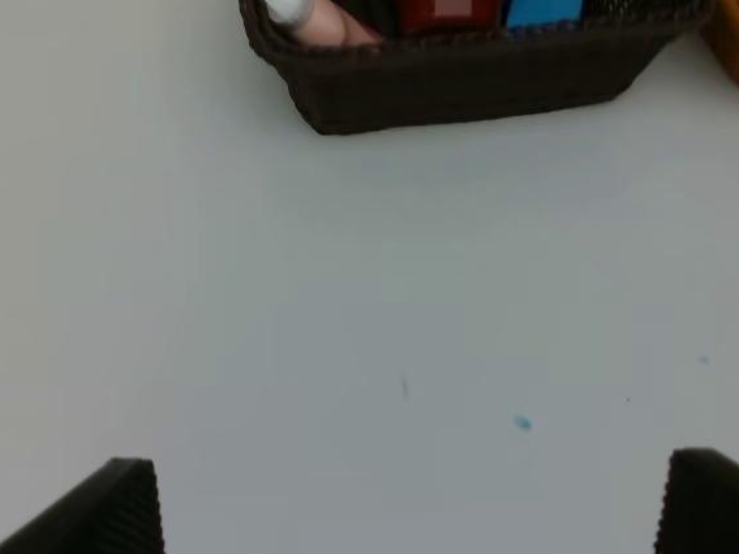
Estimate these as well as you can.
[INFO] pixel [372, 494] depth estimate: 437 millimeters
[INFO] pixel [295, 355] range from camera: 477 millimeters
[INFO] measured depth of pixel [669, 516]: 119 millimeters
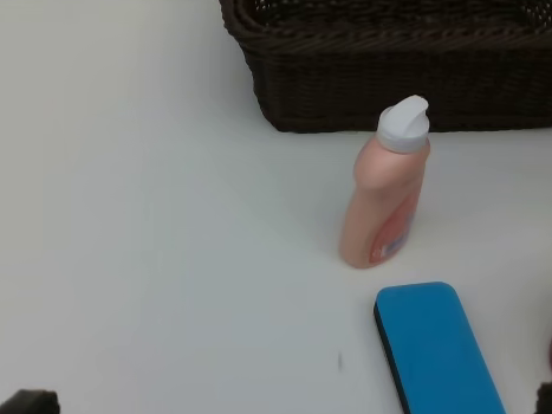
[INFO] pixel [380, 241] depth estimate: 455 millimeters
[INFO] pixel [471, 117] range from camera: 563 millimeters
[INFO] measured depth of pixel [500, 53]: 497 millimeters
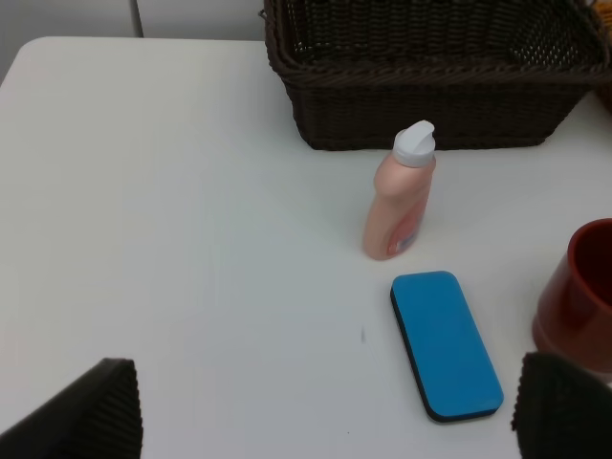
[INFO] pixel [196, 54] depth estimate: 650 millimeters
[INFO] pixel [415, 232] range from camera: 474 millimeters
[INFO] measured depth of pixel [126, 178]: 517 millimeters
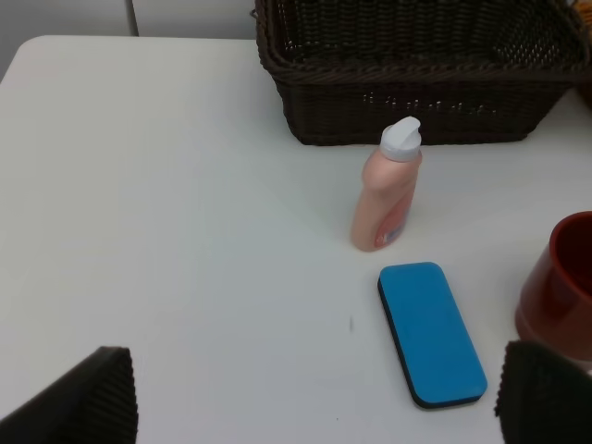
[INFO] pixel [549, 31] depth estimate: 554 millimeters
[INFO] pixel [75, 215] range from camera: 472 millimeters
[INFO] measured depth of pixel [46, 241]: 453 millimeters
